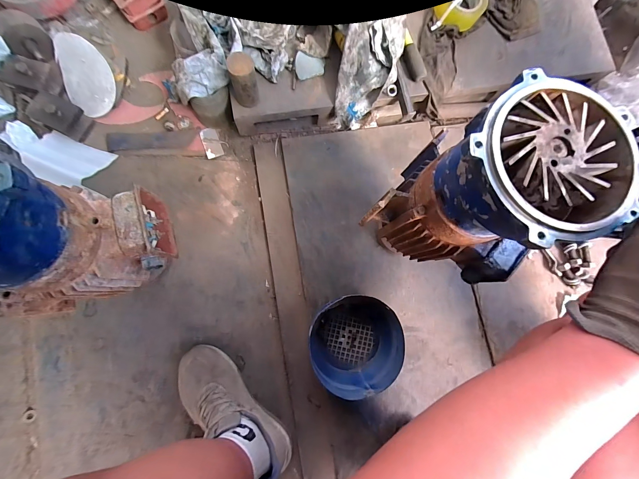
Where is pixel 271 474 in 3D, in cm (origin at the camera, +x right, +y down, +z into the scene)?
(-8.5, 41.9, 50.7)

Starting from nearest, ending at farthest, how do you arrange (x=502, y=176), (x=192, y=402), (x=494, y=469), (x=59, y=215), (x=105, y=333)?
(x=494, y=469)
(x=502, y=176)
(x=59, y=215)
(x=192, y=402)
(x=105, y=333)

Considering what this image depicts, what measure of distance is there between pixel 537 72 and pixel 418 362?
1.931 feet

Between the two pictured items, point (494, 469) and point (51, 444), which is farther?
point (51, 444)

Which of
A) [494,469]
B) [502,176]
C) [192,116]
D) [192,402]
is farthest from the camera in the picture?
[192,116]

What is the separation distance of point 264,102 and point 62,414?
31.46 inches

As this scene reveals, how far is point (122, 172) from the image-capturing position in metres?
0.66

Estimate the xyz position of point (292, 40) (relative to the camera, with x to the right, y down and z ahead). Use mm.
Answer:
(-64, -470, 670)

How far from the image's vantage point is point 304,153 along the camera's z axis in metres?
0.72

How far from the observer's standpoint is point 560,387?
0.684 ft

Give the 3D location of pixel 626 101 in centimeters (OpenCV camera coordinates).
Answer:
(86.6, -39.1, 80.3)

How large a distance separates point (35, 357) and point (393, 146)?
3.126 feet

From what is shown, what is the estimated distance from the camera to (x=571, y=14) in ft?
2.53

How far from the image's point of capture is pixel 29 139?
2.106 ft

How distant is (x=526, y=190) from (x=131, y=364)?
78.4cm

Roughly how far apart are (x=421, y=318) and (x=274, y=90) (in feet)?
2.08

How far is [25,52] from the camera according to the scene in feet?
2.14

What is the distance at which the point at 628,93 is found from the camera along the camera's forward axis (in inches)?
31.13

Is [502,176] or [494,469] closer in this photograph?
[494,469]

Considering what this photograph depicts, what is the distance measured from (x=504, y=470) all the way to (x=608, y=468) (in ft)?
0.50

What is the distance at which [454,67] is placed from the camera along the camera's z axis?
70.7cm

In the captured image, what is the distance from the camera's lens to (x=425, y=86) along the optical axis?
2.242 feet

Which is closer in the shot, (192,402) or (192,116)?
(192,402)
